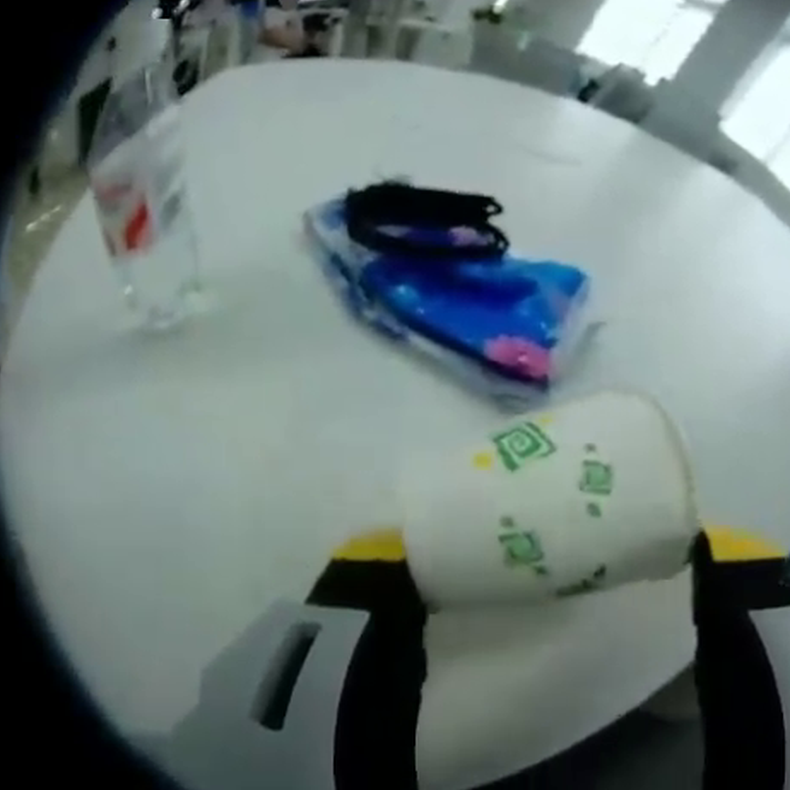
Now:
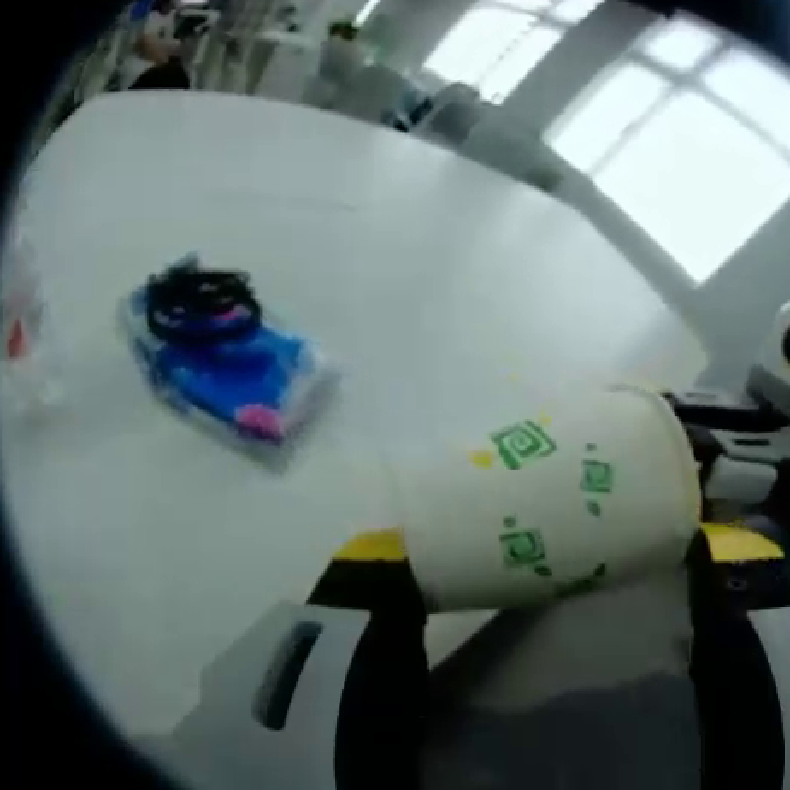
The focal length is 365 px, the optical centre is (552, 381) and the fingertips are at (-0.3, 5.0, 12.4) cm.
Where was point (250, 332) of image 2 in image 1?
[495, 257]
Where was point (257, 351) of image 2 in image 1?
[511, 277]
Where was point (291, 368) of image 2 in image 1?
[564, 300]
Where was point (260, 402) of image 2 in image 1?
[521, 335]
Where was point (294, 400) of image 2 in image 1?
[572, 337]
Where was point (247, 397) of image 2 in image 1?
[498, 329]
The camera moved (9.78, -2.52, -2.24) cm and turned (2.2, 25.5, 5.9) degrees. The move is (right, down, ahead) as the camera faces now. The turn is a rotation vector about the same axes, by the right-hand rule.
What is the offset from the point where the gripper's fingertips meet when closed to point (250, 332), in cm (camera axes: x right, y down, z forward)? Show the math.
Match in image 1: (495, 257)
Lens distortion: too large to triangulate
Depth ≈ 20.7 cm
Right of the camera ≈ -23.3 cm
Down from the camera ≈ -3.7 cm
From the fingertips = (right, down, depth) - fingertips = (-23.3, -3.7, 20.7) - (-0.3, 5.0, 12.4) = (-23.0, -8.7, 8.3) cm
Is that point where the fingertips would close? no
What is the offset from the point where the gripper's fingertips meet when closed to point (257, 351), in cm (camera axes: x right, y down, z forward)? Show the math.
Match in image 1: (511, 277)
Lens distortion: too large to triangulate
Depth ≈ 20.1 cm
Right of the camera ≈ -21.6 cm
Down from the camera ≈ -2.2 cm
From the fingertips = (right, down, depth) - fingertips = (-21.6, -2.2, 20.1) - (-0.3, 5.0, 12.4) = (-21.3, -7.2, 7.7) cm
Is that point where the fingertips would close? no
